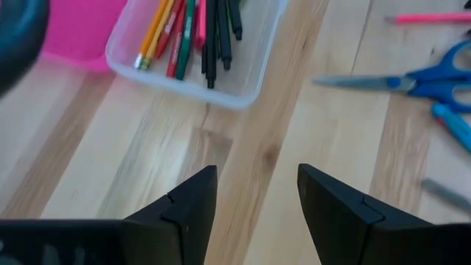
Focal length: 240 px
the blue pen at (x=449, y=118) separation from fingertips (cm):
22.3
